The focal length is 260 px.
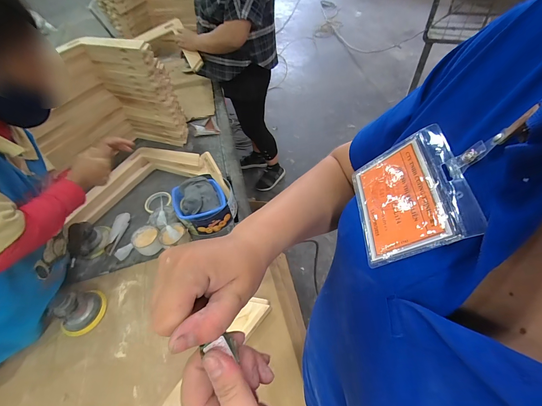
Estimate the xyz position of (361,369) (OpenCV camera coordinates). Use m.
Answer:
(0.071, 0.129, 0.204)

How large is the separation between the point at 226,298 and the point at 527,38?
273 mm

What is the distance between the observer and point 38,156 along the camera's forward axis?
2.134 ft

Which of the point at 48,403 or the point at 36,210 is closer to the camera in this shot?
the point at 36,210

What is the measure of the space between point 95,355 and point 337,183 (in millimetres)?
709

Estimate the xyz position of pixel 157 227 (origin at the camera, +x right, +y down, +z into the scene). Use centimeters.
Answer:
(-35.0, 7.4, 81.2)

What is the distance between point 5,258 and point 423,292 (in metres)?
0.654

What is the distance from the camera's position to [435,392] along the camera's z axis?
152 mm

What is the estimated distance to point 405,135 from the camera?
0.766 feet

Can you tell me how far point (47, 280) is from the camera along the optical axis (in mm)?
629

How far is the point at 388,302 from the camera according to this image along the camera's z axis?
0.197 m

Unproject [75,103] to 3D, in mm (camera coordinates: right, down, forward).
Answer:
(-663, -340, 898)

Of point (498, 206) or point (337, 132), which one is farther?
point (337, 132)

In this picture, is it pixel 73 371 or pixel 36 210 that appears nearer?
pixel 36 210

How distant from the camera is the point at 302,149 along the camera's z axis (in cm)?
208.3

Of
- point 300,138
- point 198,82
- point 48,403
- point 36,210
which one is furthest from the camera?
point 300,138

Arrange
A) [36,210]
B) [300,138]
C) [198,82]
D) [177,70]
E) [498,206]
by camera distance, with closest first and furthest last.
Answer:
[498,206], [36,210], [198,82], [177,70], [300,138]

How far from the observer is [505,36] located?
0.192 meters

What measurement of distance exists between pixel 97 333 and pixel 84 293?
11.6 centimetres

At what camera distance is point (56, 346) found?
0.657m

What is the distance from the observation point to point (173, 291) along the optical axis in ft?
0.543

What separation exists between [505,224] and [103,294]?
2.906ft

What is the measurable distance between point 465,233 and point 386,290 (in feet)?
0.226
